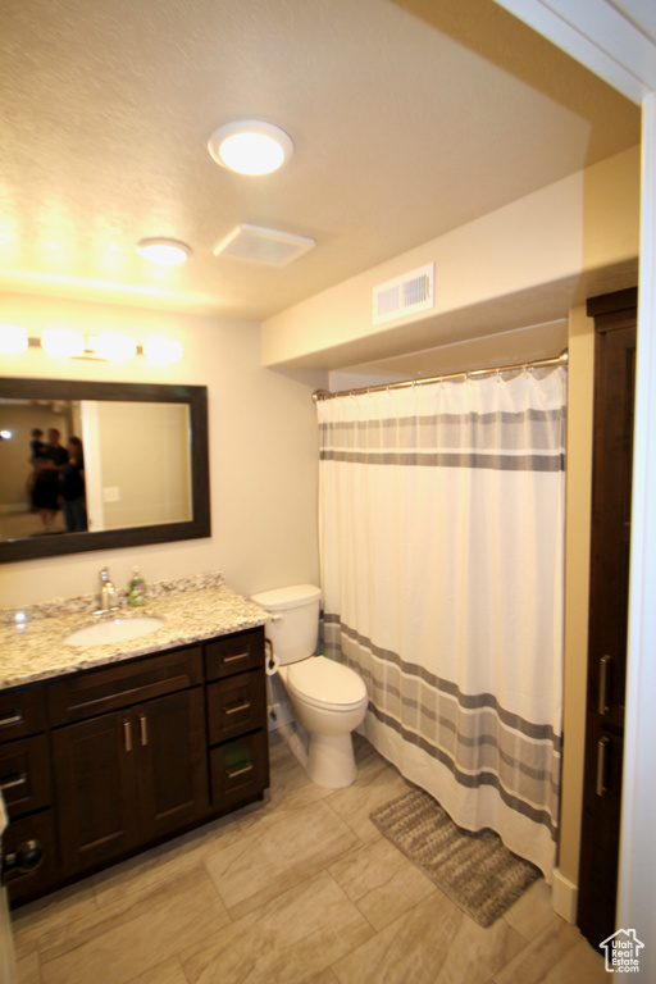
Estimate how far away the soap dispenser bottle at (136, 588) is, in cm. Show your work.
Endpoints: (136, 569), (136, 608)
Physical size ≈ 19.1 cm
Size in the image = 608 − 569 = 39 px
Focal length ≈ 470 px
Distance from the camera = focal length × physical size ÷ size in the image = 470 × 19.1 ÷ 39 = 230.2 cm
